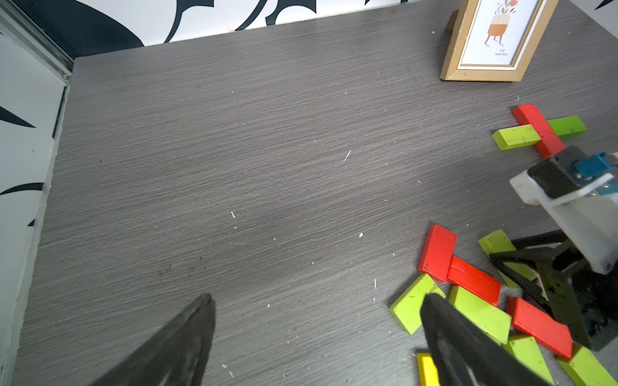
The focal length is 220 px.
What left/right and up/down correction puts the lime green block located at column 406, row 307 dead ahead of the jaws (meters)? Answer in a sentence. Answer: That's 0.103 metres right and 0.137 metres down.
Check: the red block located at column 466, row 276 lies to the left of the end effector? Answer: No.
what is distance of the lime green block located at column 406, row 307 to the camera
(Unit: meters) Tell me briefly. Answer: 0.243 metres, roughly.
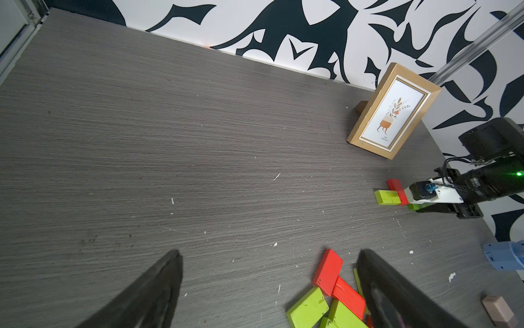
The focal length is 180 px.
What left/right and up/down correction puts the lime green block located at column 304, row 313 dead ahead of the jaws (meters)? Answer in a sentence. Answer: That's 0.054 metres right and 0.215 metres down.
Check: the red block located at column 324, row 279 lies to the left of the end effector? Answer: No.
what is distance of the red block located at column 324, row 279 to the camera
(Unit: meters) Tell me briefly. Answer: 0.292 metres, roughly.
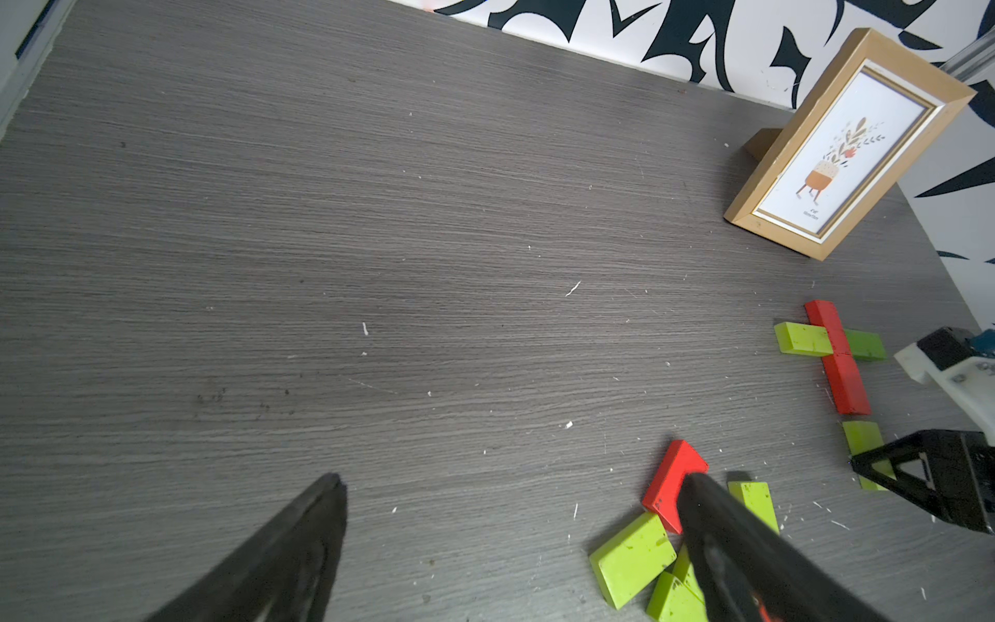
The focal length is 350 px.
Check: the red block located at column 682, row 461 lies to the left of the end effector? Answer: No.
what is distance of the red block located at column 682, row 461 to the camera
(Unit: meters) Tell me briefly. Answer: 0.284 metres, roughly.
